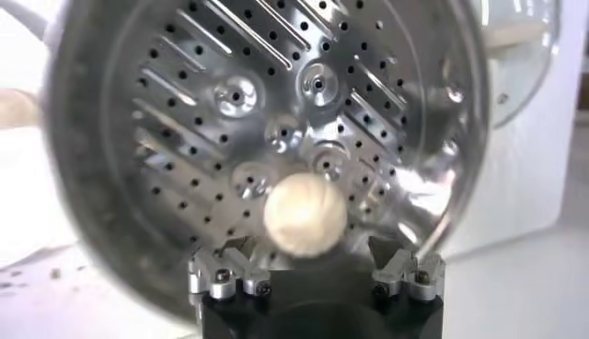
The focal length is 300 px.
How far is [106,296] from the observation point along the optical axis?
0.444 metres

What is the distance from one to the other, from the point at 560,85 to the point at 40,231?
89.4cm

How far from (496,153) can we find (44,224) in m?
0.744

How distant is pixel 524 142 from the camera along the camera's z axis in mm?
587

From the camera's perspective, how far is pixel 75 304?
0.435m

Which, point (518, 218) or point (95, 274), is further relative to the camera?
point (518, 218)

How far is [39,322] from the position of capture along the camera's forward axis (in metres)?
0.428

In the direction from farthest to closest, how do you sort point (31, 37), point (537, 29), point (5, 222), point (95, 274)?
1. point (537, 29)
2. point (95, 274)
3. point (5, 222)
4. point (31, 37)

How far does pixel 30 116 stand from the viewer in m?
0.362

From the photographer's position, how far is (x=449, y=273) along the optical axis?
0.483 metres

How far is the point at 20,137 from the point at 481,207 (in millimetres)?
754

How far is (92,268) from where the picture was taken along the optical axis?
429mm

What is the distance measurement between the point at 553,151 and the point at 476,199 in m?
0.199

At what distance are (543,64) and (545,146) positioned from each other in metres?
0.161

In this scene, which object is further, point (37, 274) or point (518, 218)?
point (518, 218)

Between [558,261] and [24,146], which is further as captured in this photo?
[558,261]

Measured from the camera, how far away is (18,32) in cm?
32.8

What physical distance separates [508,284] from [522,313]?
0.171ft

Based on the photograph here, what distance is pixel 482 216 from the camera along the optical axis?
60.1 centimetres

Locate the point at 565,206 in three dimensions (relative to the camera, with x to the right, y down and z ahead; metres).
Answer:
(0.513, 0.069, 0.572)

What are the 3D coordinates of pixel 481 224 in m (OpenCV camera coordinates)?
(0.355, 0.103, 0.578)

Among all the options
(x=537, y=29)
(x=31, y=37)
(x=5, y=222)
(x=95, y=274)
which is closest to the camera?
(x=31, y=37)

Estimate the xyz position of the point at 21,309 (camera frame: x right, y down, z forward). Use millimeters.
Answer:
(-385, 193, 418)
